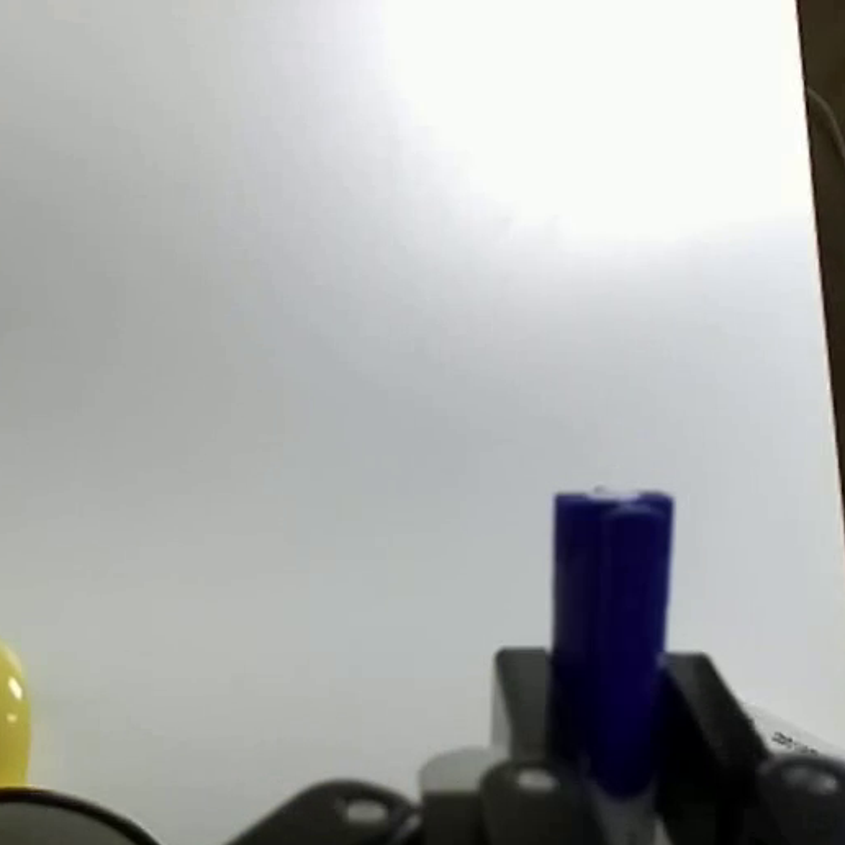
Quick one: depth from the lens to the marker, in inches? ~5.7 in
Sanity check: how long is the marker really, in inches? ~1.5 in
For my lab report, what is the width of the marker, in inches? ~0.5 in
